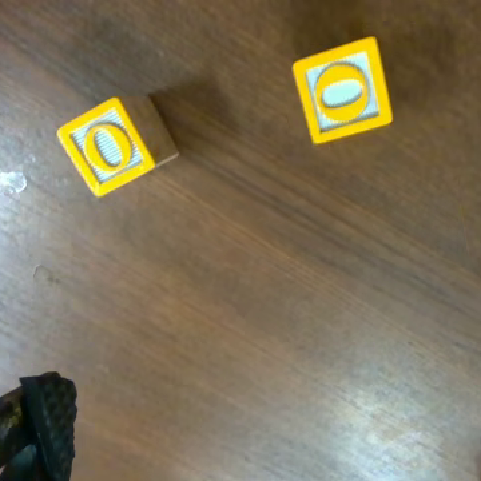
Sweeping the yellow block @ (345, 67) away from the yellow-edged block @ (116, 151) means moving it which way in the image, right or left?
right
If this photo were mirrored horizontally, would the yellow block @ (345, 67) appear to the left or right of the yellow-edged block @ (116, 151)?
left
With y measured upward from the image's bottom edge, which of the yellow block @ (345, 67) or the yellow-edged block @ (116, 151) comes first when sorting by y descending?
the yellow block
